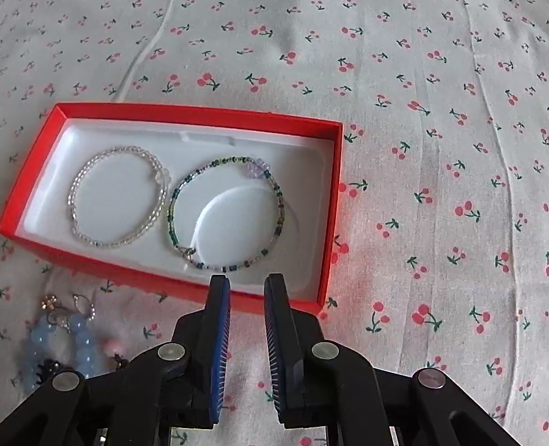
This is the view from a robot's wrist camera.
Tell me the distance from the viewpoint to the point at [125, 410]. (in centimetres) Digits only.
5.5
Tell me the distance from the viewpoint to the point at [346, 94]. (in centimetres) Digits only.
22.8
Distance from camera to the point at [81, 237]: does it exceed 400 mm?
Nope
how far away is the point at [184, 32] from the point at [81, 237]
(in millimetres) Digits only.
207
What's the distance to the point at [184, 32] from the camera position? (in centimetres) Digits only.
26.7
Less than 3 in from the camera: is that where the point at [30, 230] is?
Nope
